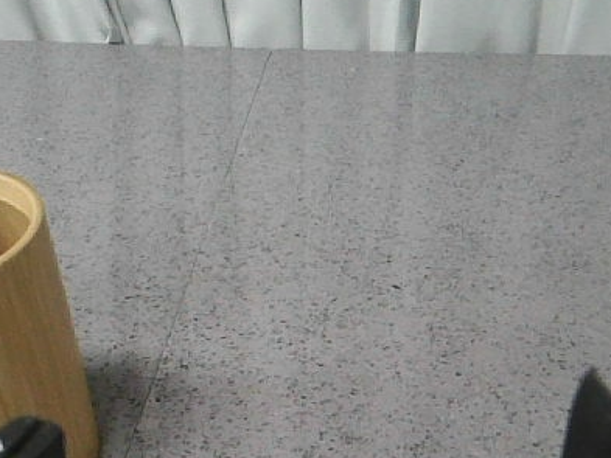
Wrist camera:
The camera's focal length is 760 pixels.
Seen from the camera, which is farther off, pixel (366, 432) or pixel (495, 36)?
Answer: pixel (495, 36)
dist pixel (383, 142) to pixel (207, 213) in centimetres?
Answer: ~15.9 centimeters
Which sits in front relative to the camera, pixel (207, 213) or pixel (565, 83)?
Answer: pixel (207, 213)
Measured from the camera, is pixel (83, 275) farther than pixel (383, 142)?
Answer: no
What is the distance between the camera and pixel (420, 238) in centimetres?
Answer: ~48.6 centimeters
